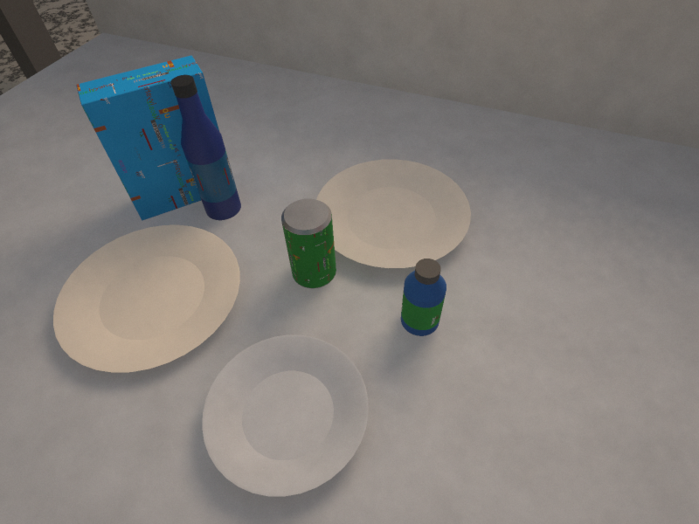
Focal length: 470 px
Q: Tell me the distance from the viewpoint to the plate at (146, 299).
A: 0.67 metres
Q: The box at (146, 132): more than 2 metres from the lens or not?
A: no
Q: How far apart, point to point, are the plate at (146, 299) and the can at (309, 242)?
A: 0.26 metres
Q: Which is further into the scene, the can at (309, 242) or the point at (215, 194)?
A: the point at (215, 194)
Q: How far into the scene is the point at (501, 139), counting from the camera?
A: 0.89 metres
Q: The point at (670, 242) — depth?
A: 0.71 metres
Q: the camera and the point at (186, 286) less than 1 metre apart?
A: yes
Q: Work out which of the point at (98, 146) and the point at (361, 230) is closer to the camera.
A: the point at (361, 230)
